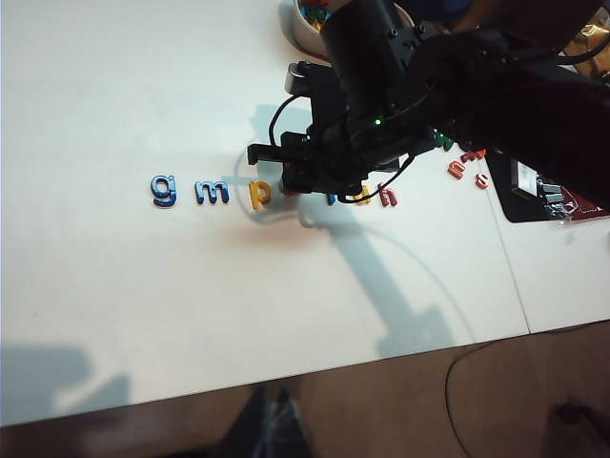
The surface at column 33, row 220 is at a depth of 0.383 m.
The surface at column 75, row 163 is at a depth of 0.414 m.
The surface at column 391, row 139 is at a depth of 0.325 m.
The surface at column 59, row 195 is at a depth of 0.399 m.
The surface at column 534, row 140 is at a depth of 0.237 m.
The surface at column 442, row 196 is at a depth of 0.606 m.
